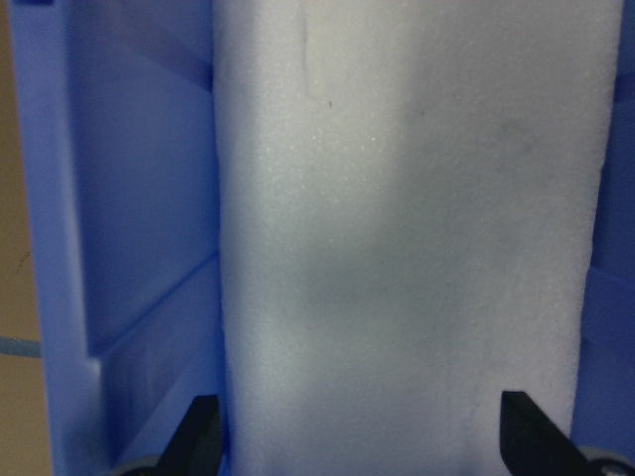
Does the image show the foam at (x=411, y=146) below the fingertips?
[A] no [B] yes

A

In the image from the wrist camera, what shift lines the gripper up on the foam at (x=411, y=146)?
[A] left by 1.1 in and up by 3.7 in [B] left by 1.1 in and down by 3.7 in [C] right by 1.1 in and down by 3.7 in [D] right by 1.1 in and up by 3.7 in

D

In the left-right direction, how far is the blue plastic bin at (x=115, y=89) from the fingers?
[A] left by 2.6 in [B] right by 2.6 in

A

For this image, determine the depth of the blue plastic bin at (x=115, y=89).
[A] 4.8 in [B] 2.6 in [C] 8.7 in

A

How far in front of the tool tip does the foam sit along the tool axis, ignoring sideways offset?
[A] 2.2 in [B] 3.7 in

A

